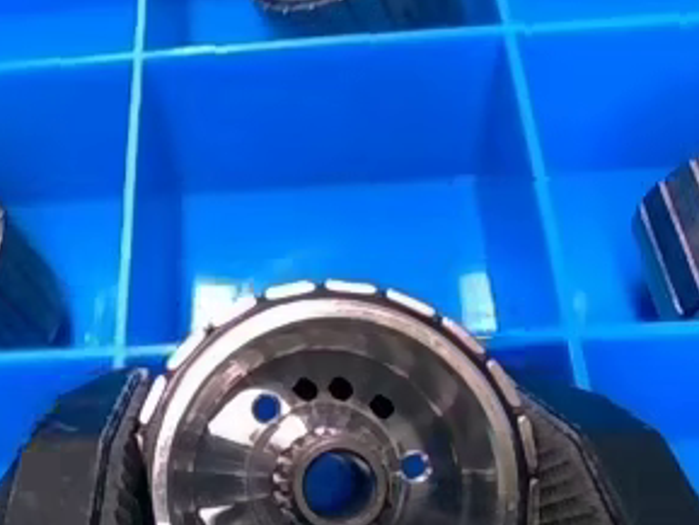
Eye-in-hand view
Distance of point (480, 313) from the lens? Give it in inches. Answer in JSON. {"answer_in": 5.7}
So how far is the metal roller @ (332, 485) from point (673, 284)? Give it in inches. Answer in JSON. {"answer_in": 2.6}
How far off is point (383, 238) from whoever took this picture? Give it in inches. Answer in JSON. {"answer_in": 6.0}
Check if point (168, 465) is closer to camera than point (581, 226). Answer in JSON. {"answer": true}
